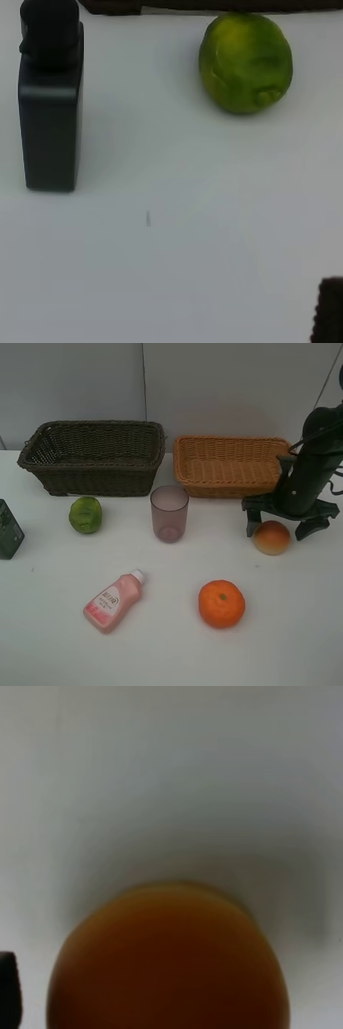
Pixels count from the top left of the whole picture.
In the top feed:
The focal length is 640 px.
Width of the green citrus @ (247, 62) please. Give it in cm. ~6.5 cm
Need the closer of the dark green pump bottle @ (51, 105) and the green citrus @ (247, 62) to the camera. the dark green pump bottle
